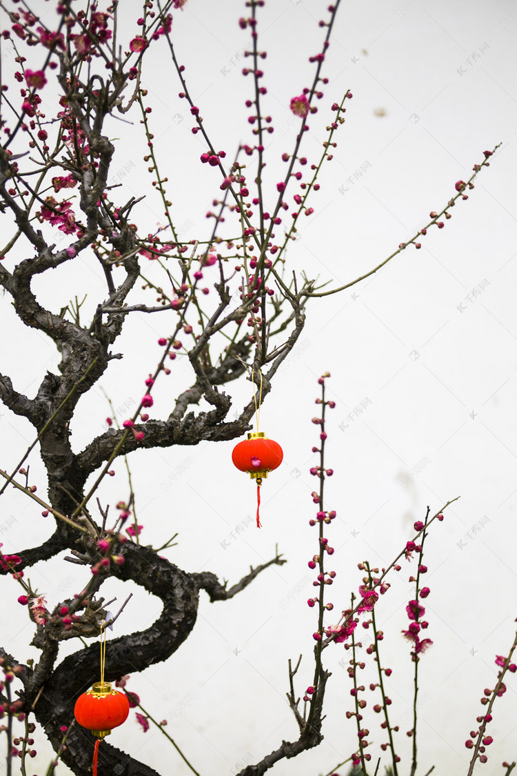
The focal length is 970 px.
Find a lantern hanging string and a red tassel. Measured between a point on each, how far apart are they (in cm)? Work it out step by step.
Lantern hanging string: pixel (103, 650), depth ≈ 92.8 cm
Red tassel: pixel (258, 507), depth ≈ 94.8 cm
Difference in the image plane ≈ 19.9 cm
Depth difference = 94.8 − 92.8 = 2.0 cm
Total distance = √(difference in the image plane² + depth difference²) = √(19.9² + 2.0²) = 20.0 cm
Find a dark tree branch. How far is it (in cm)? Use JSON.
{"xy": [221, 589], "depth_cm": 101.0}
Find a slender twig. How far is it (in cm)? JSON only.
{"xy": [409, 242], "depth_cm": 97.1}
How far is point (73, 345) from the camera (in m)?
0.989
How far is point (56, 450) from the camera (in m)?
0.986
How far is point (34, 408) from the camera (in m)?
0.967
